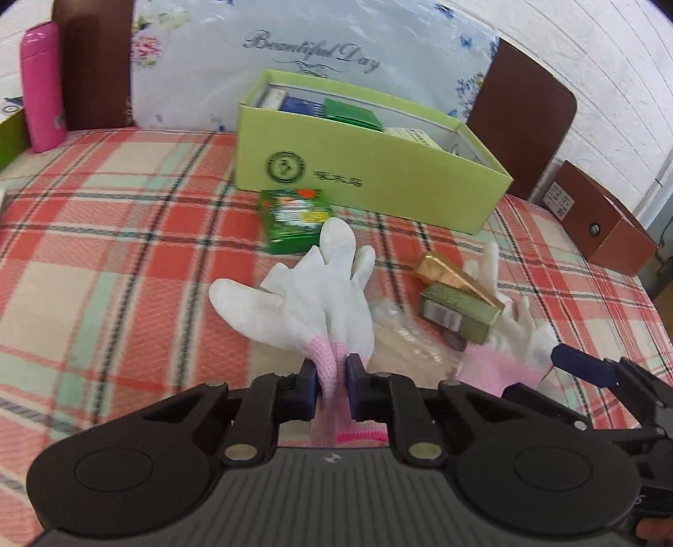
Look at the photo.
### Give the 3D distance separating the point at x=457, y=352 and the point at x=352, y=188.
A) 17.6 cm
B) 34.8 cm
C) 68.8 cm
D) 135.9 cm
A

### Give the 3D distance separating the point at x=167, y=162 and the point at x=112, y=375.
A) 23.7 cm
B) 36.1 cm
A

### Give the 3D distance separating the point at x=83, y=428 and the point at x=163, y=286.
A) 11.3 cm
B) 20.6 cm
C) 37.2 cm
D) 67.5 cm
A

### What distance is the point at x=83, y=428 from the camera at?
A) 12.0 cm
B) 17.8 cm
C) 26.4 cm
D) 8.1 cm
A

### please estimate depth for the point at x=473, y=68
A) 15.3 cm
B) 22.3 cm
C) 32.5 cm
C

### Would you say the point at x=352, y=188 sits under 20 cm away from the camera?
A) No
B) Yes
A

